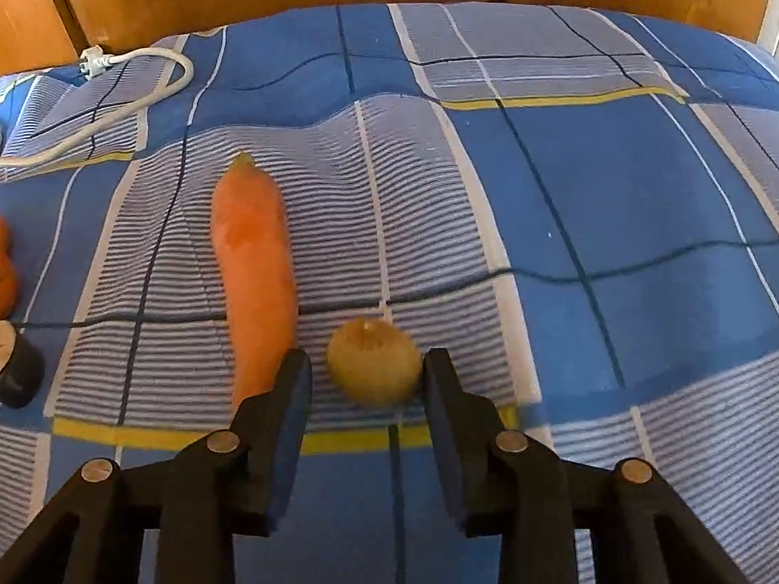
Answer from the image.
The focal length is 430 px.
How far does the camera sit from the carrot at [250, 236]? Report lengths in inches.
5.5
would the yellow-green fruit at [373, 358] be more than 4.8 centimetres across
No.
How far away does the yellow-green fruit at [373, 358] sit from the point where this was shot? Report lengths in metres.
0.110
